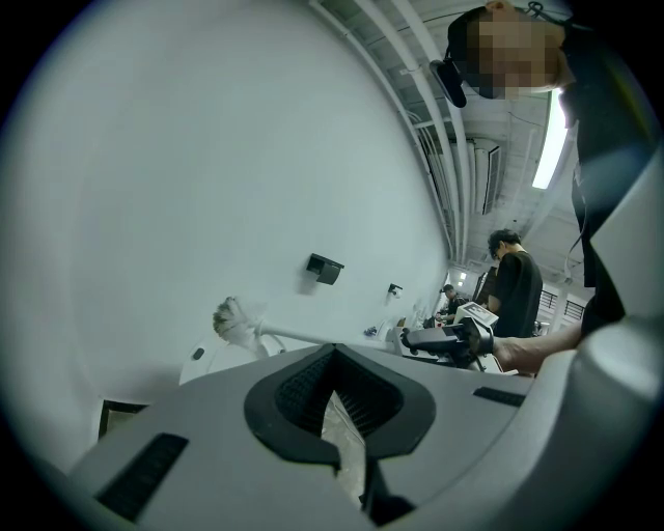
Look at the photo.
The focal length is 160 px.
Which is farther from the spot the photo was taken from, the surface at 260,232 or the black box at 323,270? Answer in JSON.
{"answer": "black box at 323,270"}
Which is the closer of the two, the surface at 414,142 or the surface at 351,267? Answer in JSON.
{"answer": "surface at 351,267"}
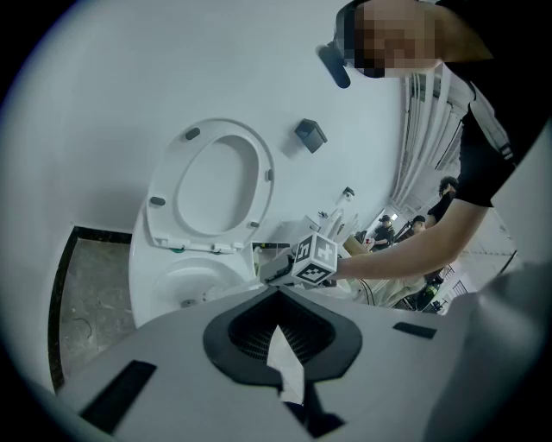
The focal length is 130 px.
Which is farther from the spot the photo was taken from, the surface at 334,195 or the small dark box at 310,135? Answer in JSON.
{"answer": "surface at 334,195"}
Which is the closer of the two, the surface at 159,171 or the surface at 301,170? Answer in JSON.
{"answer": "surface at 159,171"}
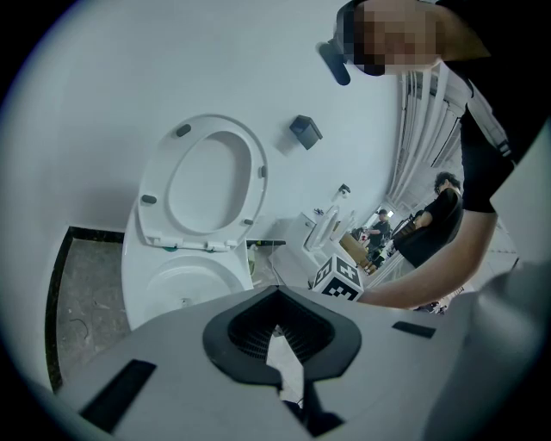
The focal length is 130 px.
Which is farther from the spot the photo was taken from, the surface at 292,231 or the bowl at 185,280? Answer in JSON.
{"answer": "surface at 292,231"}
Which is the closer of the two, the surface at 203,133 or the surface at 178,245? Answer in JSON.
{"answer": "surface at 203,133"}
